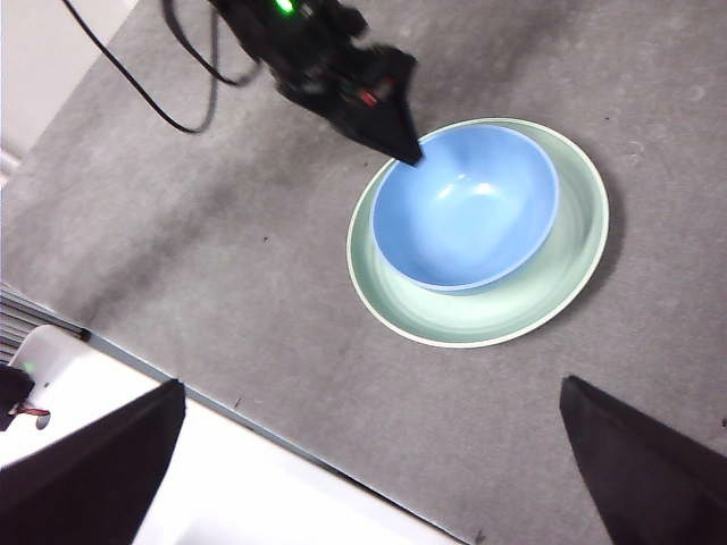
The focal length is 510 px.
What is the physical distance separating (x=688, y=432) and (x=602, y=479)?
25.4cm

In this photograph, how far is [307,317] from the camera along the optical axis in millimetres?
445

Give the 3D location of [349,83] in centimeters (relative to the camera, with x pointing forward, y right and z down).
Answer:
(32.7, -1.5, -12.0)

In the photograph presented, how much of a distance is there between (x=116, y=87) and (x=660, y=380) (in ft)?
2.482

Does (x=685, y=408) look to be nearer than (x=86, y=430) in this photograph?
No

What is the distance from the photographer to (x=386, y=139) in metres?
0.355

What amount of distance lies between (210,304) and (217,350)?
0.162 ft

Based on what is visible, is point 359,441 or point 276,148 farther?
point 276,148

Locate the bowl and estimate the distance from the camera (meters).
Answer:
(465, 206), 0.435 meters

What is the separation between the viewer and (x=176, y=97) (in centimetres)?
66.4

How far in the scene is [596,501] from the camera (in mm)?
107

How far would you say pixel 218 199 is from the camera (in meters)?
0.551

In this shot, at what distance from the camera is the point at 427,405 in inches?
14.69

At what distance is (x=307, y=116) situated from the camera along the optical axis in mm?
553

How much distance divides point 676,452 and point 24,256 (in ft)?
2.426

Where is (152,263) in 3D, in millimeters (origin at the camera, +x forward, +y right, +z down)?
(547, -234, -7)

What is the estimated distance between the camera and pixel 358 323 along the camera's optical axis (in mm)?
424

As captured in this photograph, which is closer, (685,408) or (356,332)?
(685,408)
